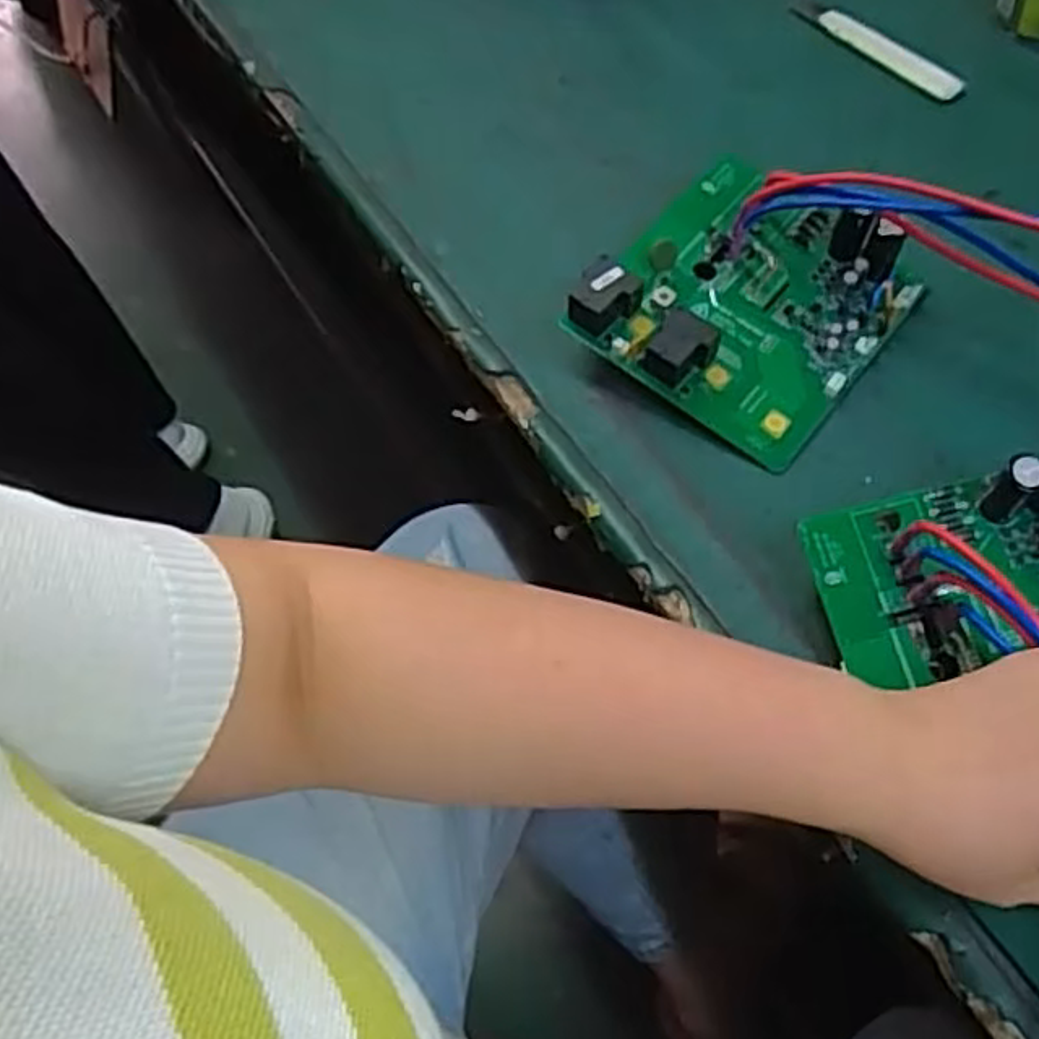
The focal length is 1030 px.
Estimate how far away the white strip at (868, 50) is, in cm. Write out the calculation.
Edge pixels: (796, 5), (959, 99)
True size: about 12.3 cm
Size in the image = sqrt((959 - 796)^2 + (99 - 5)^2) = 188 px
Depth = focal length * true size / size in the image = 1030 * 12.3 / 188 = 67.4 cm
